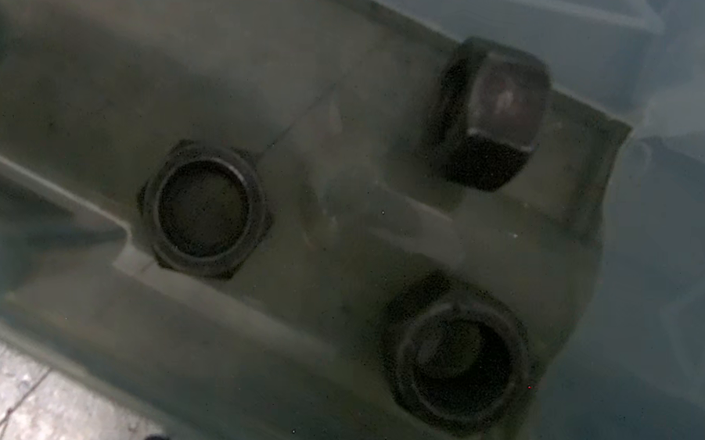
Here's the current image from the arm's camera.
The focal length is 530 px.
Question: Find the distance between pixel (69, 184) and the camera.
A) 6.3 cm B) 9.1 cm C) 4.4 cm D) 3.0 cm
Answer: B

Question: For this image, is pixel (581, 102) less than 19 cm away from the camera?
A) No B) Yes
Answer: B

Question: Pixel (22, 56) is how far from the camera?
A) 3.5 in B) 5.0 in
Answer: A

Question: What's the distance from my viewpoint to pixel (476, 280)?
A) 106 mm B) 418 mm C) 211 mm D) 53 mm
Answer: A

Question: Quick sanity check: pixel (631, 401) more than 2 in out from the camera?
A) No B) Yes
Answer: B

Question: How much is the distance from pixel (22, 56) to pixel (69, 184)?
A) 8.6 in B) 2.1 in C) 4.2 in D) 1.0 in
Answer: D

